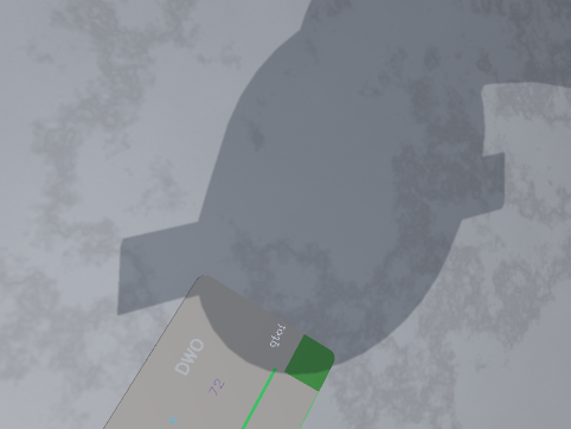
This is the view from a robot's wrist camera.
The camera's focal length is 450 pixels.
So how far away from us is the card at [209, 397] in this picture?
[a] 1 inch [b] 11 inches [c] 5 inches [d] 3 inches

c

checking depth order, pixel [536, 10] or pixel [231, 410] nearer the camera?
[a] pixel [536, 10] [b] pixel [231, 410]

b

the camera and pixel [515, 38] more than 5 inches apart?
[a] No [b] Yes

b

How distant is the card at [209, 397] from pixel [191, 301]?
[a] 1 inch [b] 2 inches

a

pixel [44, 75] further than 2 inches from cam
[a] No [b] Yes

b

How far is pixel [167, 183] from me, looking through this camera?
[a] 19 inches [b] 36 inches [c] 10 inches [d] 5 inches

d

